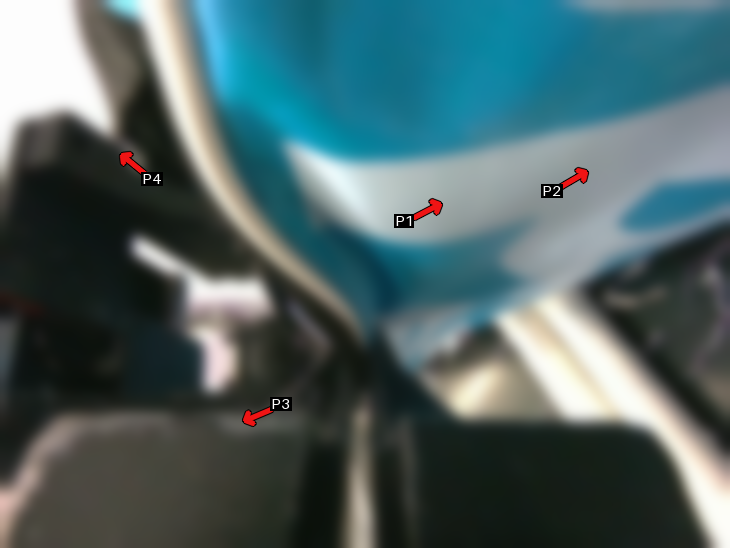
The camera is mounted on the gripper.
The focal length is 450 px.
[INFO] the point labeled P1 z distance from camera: 9 centimeters
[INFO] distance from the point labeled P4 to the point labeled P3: 16 centimeters
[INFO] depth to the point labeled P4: 16 centimeters
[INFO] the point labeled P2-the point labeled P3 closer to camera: the point labeled P3
